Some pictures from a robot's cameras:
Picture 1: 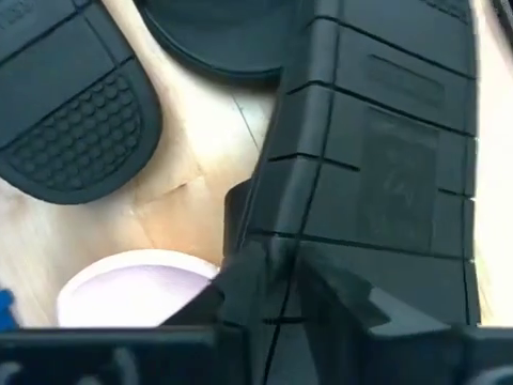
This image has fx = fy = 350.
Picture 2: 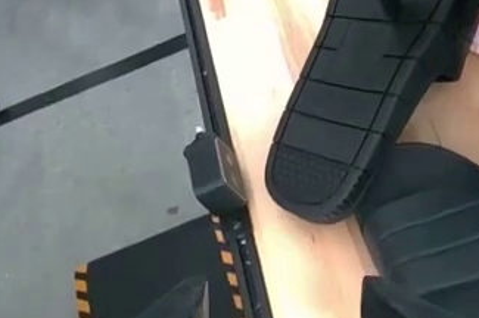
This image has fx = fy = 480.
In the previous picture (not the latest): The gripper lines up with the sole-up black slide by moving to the left.
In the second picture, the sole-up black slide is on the right.
